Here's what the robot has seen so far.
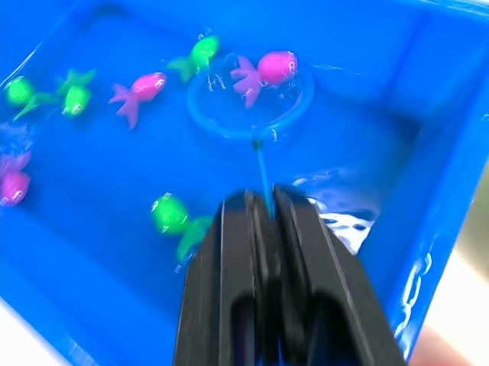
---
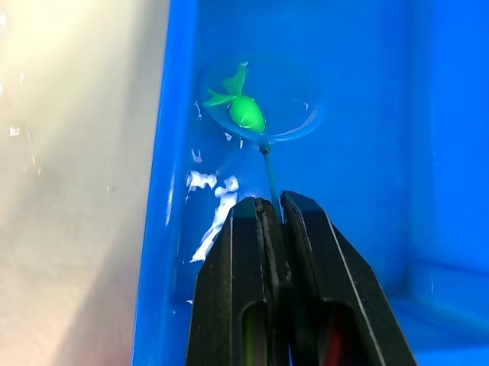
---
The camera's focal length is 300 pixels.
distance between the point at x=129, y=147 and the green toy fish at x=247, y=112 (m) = 0.069
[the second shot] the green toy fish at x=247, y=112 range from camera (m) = 0.146
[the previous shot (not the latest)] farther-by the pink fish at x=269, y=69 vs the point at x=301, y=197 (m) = 0.093
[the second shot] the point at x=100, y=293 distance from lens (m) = 0.152
